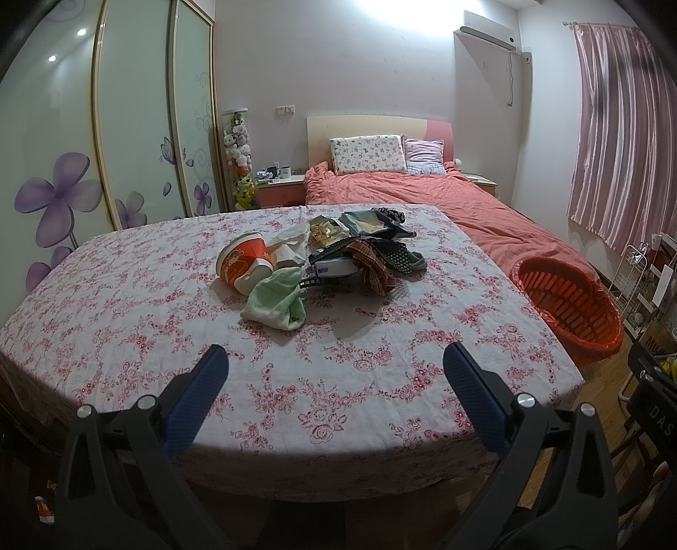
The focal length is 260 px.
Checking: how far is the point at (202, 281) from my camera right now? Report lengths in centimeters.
37 centimeters.

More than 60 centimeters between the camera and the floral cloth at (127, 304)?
No.

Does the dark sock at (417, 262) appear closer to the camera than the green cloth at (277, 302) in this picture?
No.

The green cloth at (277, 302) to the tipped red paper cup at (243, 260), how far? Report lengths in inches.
4 inches.

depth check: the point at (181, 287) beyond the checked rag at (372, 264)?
Yes.

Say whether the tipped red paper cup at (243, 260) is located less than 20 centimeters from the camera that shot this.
No.

